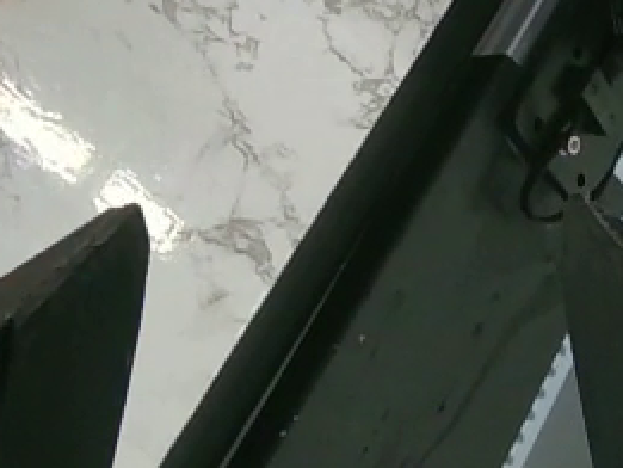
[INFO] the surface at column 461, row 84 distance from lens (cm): 38
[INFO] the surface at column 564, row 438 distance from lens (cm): 44
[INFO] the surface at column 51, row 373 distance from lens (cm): 11
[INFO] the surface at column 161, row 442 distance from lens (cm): 31
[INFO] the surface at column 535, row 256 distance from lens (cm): 41
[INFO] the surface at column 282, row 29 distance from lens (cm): 31
